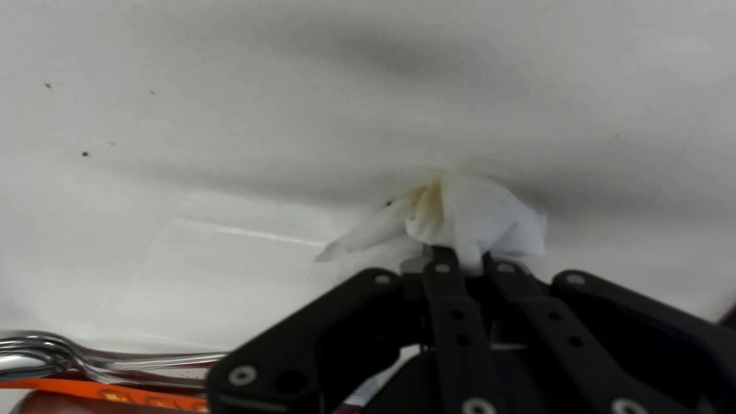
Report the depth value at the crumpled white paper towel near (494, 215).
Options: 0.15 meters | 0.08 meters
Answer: 0.15 meters
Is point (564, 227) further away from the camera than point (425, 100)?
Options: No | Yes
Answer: Yes
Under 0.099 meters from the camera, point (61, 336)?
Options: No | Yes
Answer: No
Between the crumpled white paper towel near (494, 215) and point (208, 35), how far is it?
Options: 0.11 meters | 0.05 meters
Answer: 0.11 meters
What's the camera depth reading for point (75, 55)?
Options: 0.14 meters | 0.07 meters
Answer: 0.14 meters
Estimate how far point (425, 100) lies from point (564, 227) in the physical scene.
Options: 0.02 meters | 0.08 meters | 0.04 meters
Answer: 0.08 meters
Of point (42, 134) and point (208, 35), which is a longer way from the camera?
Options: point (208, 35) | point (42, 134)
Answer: point (42, 134)
